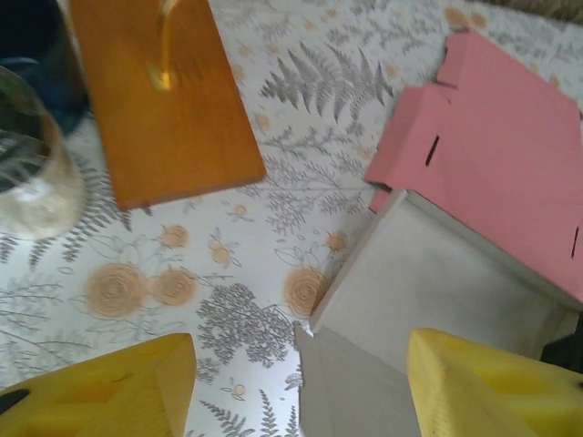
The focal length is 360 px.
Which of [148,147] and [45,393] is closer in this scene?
[45,393]

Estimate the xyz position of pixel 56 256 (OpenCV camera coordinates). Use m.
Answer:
(-0.171, 0.027, 0.251)

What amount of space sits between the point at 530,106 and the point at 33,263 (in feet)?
1.83

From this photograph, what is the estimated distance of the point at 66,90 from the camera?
0.773 feet

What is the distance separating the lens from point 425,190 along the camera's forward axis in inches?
13.69

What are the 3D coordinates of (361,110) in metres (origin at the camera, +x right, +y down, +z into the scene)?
(0.071, -0.116, 0.380)

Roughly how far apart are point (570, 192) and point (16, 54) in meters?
0.54

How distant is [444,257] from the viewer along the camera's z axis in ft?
0.91

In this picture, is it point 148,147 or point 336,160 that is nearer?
point 148,147

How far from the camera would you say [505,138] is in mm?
393

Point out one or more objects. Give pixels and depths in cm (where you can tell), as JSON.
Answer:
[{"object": "golden stem", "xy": [165, 75], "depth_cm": 29.7}, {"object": "dark blue cup", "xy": [36, 55]}, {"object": "clear glass", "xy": [32, 173]}]

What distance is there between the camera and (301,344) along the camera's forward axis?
27.7cm

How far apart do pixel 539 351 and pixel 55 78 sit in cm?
40.2

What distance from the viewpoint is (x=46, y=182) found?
201 mm

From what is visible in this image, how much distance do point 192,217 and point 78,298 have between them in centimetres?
9.9

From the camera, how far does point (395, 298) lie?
0.28 m

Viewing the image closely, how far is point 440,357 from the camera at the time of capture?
0.242 feet

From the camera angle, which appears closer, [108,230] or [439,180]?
[108,230]
